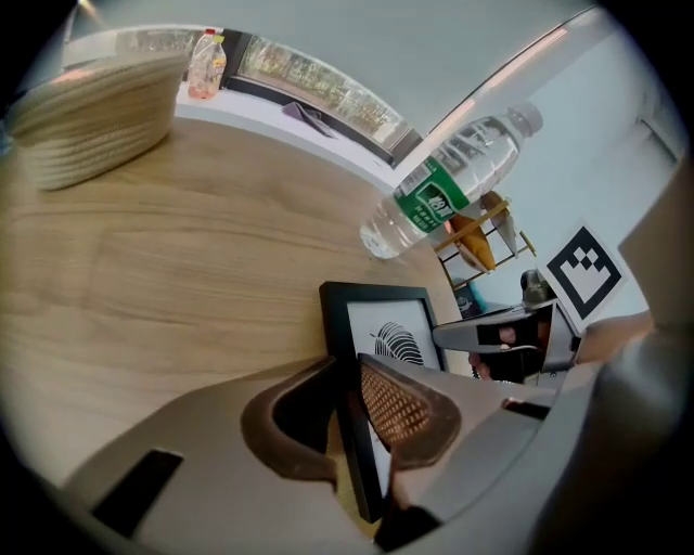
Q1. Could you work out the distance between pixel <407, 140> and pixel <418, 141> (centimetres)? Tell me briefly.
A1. Roughly 7.5 cm in a straight line.

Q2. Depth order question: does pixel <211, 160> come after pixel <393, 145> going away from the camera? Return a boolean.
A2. false

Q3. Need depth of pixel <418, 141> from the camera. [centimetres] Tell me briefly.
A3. Somewhere near 74.2 cm.

